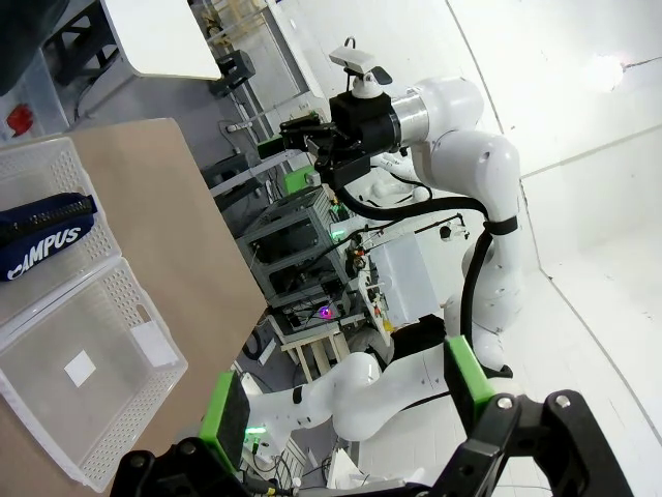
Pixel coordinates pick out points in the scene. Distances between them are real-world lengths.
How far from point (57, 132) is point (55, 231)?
1.306 meters

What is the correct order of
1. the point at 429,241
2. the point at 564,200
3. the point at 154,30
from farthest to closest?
the point at 564,200
the point at 429,241
the point at 154,30

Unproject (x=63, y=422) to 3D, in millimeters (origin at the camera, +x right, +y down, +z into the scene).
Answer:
(-368, 229, 379)

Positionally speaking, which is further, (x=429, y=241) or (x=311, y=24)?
(x=311, y=24)

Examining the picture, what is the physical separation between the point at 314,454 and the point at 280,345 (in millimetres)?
935

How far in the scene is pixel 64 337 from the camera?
0.437 meters

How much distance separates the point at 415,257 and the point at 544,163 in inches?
105.49

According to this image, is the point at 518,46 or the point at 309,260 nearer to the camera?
the point at 309,260

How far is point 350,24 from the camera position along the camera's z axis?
3.544 m

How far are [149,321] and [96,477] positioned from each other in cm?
27.2

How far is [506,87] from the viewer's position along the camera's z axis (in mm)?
3576

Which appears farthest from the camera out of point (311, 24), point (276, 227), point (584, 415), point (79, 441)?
point (311, 24)

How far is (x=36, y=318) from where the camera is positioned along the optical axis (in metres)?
0.345

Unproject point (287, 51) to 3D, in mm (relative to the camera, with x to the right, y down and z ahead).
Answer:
(-399, -1741, 2885)

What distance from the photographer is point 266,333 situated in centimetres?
271.6

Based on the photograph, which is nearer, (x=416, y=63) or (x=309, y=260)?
(x=309, y=260)

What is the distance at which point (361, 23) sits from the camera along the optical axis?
11.564ft

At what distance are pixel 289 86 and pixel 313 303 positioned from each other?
2.381m

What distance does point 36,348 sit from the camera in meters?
0.384

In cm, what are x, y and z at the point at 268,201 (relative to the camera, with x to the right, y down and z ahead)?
(-60.2, -49.0, 341.5)

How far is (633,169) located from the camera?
359.5 cm

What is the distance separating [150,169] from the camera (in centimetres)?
76.0

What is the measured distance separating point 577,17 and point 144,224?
479.9 cm
